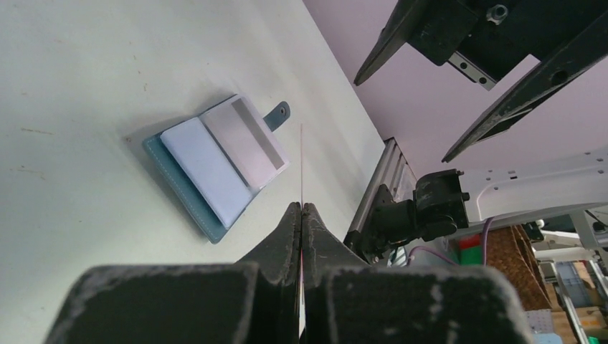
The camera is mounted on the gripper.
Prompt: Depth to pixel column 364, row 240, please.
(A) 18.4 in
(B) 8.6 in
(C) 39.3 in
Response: (A)

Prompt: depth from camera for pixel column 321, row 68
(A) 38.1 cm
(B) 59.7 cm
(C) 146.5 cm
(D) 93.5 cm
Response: (B)

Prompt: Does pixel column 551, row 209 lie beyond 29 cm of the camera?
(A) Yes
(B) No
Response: (A)

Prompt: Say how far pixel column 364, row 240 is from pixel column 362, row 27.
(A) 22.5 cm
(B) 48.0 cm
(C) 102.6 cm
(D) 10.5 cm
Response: (B)

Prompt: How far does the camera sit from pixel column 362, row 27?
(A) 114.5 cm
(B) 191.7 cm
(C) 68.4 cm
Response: (C)

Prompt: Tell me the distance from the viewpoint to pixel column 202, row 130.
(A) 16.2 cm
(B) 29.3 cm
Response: (B)

